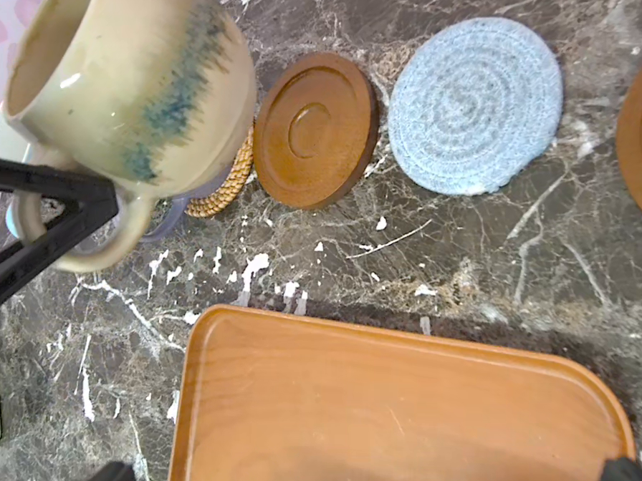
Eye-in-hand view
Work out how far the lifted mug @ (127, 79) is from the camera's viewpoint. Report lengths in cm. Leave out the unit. 19
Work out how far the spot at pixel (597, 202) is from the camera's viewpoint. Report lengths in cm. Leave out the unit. 24
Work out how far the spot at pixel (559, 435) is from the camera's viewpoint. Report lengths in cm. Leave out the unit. 23
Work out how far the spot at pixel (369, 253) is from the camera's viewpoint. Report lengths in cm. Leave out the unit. 32
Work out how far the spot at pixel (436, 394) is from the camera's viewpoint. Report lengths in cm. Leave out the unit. 28
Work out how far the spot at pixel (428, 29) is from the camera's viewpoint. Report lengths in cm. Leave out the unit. 31
